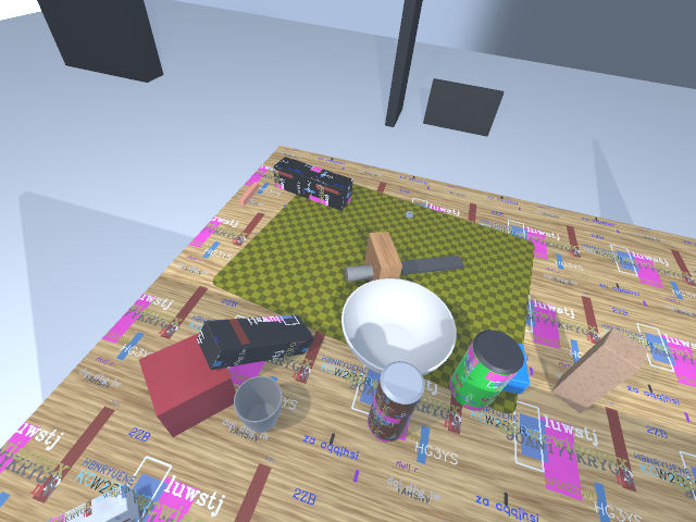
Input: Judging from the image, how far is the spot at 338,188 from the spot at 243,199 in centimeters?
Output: About 22.3 cm
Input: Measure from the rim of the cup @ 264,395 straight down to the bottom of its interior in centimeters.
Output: About 6.2 cm
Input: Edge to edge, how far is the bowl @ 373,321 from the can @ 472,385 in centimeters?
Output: About 1.6 cm
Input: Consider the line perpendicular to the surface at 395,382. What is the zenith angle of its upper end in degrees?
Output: About 0°
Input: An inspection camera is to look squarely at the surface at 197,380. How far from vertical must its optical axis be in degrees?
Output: About 0°
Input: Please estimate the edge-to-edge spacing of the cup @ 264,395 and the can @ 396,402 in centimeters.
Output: About 11.8 cm
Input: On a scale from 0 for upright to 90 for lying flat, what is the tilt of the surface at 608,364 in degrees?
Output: About 0°
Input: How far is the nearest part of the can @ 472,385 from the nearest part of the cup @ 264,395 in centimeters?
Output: About 25.2 cm
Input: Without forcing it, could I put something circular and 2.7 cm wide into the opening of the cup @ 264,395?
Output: Yes
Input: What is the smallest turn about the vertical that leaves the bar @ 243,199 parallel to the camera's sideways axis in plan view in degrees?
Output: About 75°
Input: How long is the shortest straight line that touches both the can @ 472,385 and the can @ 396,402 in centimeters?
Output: About 8.6 cm
